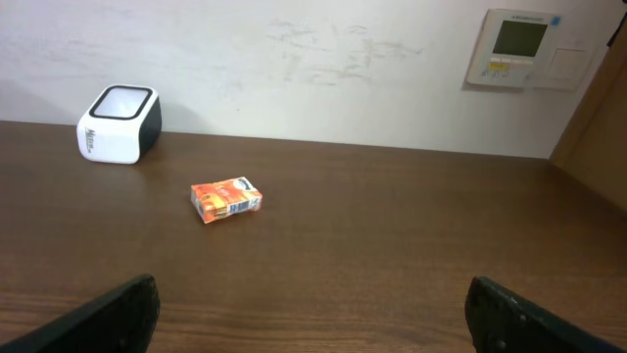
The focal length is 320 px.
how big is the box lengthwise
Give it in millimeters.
82
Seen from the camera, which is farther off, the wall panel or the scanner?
wall panel
